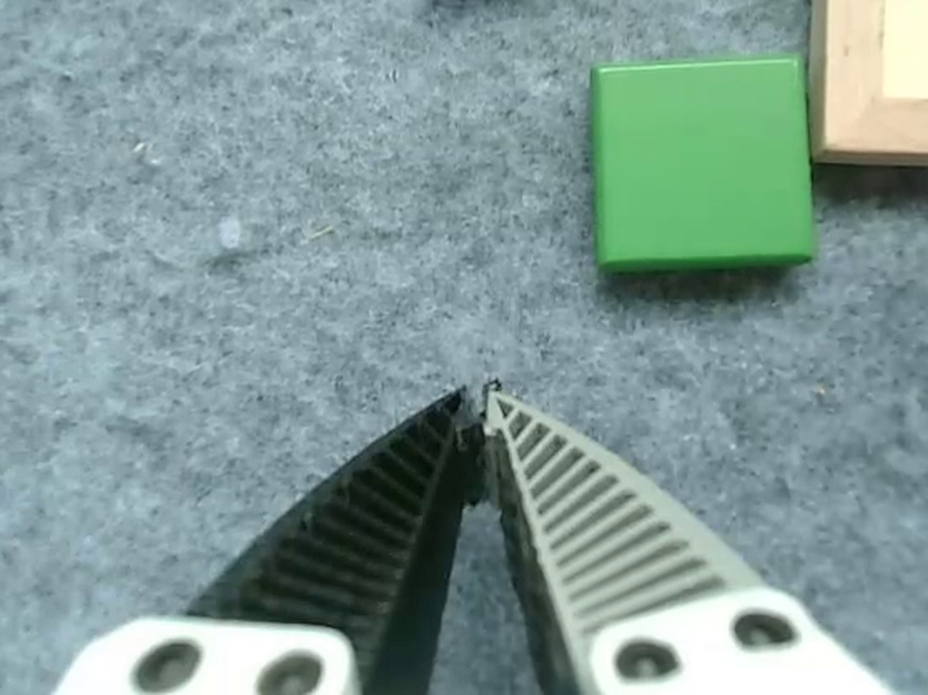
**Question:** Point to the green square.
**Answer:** column 704, row 162

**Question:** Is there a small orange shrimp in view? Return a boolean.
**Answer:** false

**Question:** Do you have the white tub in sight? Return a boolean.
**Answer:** false

